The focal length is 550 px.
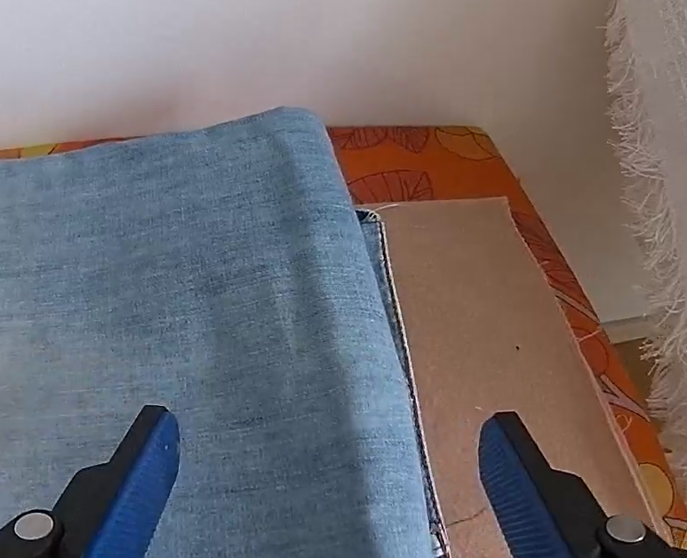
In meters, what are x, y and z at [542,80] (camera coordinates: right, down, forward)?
(0.147, -0.146, 0.367)

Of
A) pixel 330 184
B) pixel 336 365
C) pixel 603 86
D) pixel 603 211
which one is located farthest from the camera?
pixel 603 211

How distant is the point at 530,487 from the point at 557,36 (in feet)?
1.141

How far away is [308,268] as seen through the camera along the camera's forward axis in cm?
18.6

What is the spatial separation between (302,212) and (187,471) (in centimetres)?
10.1

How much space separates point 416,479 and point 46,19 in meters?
0.293

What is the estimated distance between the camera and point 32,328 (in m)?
0.180

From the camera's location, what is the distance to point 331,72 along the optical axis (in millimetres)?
328

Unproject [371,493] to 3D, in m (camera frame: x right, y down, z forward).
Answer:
(0.008, 0.057, 0.139)

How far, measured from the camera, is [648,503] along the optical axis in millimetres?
211

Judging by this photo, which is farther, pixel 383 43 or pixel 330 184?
pixel 383 43

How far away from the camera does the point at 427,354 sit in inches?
9.78

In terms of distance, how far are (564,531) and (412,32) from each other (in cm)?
31.2

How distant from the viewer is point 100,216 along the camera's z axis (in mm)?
219

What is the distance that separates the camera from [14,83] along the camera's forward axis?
0.271 meters

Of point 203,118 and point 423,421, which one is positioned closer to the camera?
point 423,421

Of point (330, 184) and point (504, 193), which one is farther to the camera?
point (504, 193)

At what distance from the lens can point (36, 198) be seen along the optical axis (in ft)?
0.736

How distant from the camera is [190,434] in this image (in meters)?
0.158

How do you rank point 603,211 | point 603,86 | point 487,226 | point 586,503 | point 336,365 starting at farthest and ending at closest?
point 603,211 → point 603,86 → point 487,226 → point 336,365 → point 586,503

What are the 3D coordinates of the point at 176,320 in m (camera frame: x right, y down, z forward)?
(-0.058, 0.014, 0.184)

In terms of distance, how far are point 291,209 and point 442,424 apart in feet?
0.360

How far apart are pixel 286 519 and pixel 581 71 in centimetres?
37.3
